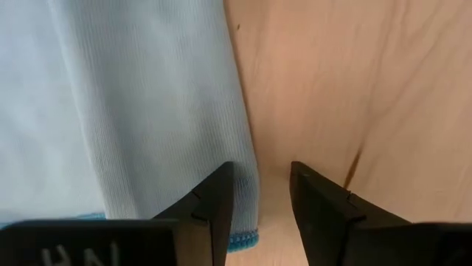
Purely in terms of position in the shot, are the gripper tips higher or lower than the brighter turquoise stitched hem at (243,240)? higher
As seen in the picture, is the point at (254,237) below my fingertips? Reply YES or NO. YES
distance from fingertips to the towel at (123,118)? about 0.068 m
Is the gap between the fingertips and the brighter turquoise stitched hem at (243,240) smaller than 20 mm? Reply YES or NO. NO
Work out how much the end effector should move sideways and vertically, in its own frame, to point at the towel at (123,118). 0.063 m to the left, 0.025 m up
